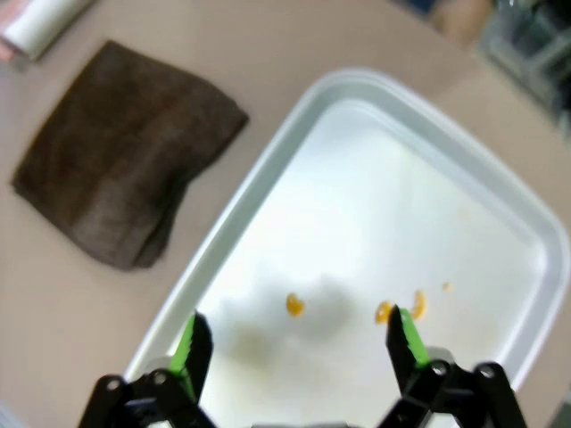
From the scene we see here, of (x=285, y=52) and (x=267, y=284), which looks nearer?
(x=267, y=284)

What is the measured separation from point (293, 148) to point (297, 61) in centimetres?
8.6

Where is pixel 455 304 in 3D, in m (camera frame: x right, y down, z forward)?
(0.142, 0.071, 0.242)

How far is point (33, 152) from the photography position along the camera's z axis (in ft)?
0.74

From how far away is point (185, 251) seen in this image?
0.23 metres

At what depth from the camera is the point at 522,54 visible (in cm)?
110.5

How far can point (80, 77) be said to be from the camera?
23.9cm

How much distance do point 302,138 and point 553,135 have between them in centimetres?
29.8

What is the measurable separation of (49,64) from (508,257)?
0.49 meters

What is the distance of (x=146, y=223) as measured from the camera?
8.66 inches

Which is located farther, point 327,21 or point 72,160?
point 327,21

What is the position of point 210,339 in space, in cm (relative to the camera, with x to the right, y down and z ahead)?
(-3.2, 5.0, 12.9)

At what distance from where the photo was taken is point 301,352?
0.759 feet

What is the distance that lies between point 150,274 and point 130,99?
0.472 ft

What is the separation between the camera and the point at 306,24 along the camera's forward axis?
265mm

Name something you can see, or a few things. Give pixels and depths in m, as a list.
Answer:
- folded brown cloth (115, 152): 0.230 m
- silver tray (268, 170): 0.228 m

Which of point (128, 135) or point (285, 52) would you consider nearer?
point (128, 135)

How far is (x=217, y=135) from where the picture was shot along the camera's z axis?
0.774 ft
